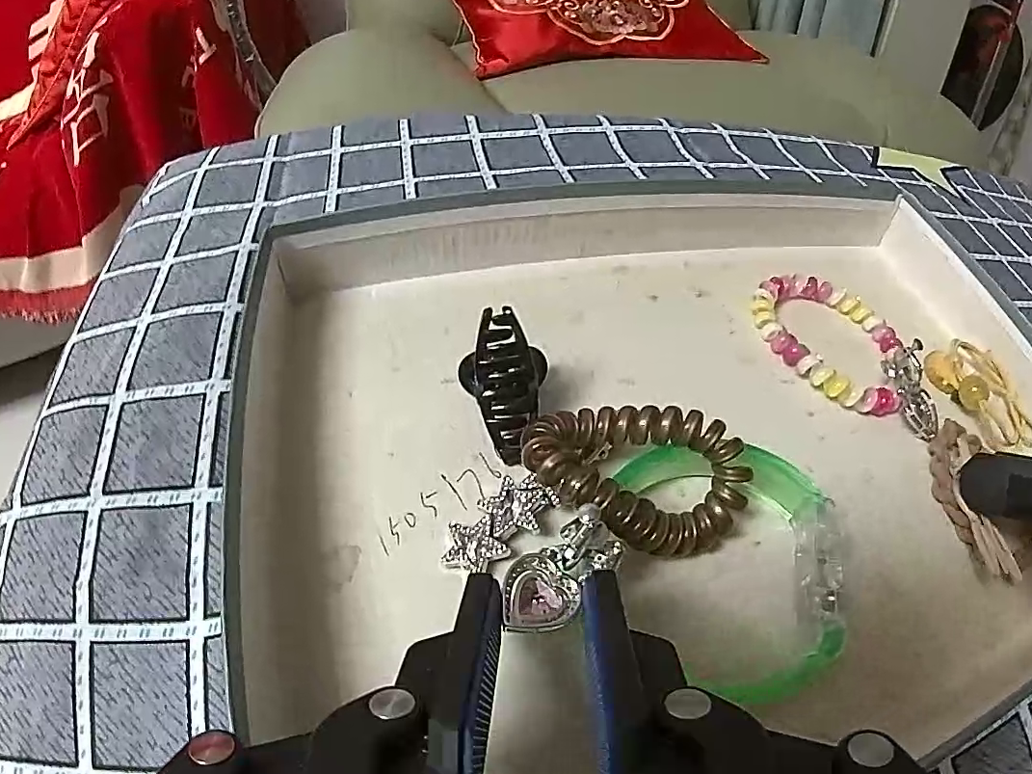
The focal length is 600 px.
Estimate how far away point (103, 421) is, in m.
0.170
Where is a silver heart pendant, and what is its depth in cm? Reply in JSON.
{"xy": [539, 594], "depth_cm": 14.0}
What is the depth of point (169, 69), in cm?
50.0
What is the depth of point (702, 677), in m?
0.137
